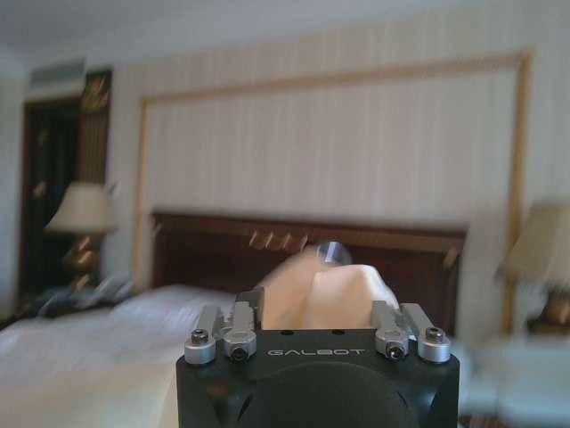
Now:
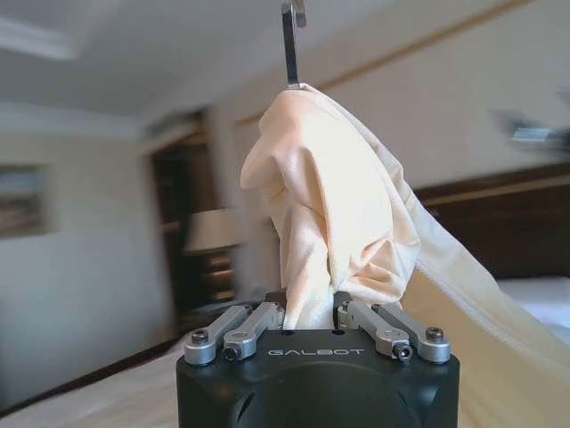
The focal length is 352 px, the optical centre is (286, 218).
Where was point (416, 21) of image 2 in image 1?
[299, 50]
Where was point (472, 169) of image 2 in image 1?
[319, 204]
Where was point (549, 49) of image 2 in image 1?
[396, 115]
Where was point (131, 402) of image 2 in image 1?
out of view
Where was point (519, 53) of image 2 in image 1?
[374, 110]
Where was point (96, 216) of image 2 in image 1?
out of view
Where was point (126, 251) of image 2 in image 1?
out of view
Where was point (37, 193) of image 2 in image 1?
out of view
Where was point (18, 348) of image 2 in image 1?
out of view
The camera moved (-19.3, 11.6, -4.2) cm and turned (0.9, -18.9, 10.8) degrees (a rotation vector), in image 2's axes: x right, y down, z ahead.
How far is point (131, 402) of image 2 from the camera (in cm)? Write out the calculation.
Same point in image 1: out of view, so can't triangulate
Estimated depth ≈ 116.2 cm
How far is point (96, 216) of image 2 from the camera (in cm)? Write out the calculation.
Same point in image 1: out of view, so can't triangulate
Estimated depth ≈ 327.6 cm
